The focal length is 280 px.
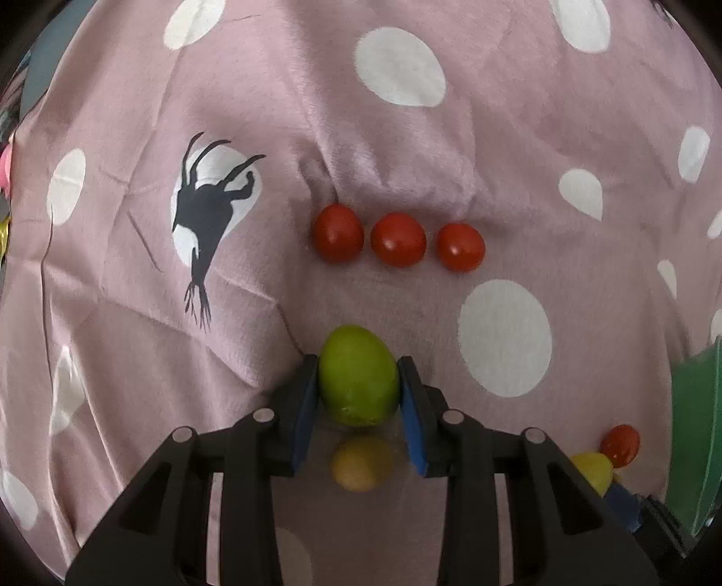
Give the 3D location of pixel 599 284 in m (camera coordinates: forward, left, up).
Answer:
(0.154, -0.181, 0.008)

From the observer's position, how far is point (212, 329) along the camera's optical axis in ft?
0.34

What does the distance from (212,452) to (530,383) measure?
0.511 ft

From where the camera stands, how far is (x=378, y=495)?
0.10 metres

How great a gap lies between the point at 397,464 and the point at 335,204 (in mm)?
129

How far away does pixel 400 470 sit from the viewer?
0.11m

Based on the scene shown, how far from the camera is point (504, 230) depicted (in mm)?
151

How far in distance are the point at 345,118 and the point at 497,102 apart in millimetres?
129

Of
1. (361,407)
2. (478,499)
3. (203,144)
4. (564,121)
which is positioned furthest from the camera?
(564,121)

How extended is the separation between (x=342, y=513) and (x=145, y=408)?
4.39 inches

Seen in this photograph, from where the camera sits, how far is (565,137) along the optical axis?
0.507 feet

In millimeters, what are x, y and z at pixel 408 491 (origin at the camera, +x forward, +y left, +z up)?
(104, -22, -91)

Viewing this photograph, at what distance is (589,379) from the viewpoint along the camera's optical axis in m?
0.13

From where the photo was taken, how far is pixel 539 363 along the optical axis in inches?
5.33

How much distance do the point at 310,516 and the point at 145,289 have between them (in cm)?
14.8

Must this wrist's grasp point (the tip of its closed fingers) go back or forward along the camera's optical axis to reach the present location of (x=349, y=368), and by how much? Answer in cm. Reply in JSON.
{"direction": "back", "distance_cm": 2.8}

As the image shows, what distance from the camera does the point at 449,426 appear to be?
73 millimetres

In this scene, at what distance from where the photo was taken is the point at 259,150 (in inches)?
5.13

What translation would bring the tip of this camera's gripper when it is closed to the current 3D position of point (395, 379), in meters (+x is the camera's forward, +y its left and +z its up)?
(-0.025, -0.014, 0.001)

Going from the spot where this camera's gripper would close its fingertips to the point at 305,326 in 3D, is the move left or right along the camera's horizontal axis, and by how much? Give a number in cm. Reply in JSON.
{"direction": "left", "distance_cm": 2.6}

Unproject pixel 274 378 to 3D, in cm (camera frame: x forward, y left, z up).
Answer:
(9.5, 3.2, -3.1)

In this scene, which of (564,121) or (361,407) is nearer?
(361,407)

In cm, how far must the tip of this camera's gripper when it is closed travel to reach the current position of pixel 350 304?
3.1

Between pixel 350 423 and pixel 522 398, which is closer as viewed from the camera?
pixel 350 423

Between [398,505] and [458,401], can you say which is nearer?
[398,505]

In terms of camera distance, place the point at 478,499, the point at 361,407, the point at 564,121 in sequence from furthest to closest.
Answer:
the point at 564,121, the point at 361,407, the point at 478,499

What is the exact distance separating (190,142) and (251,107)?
4.3 centimetres
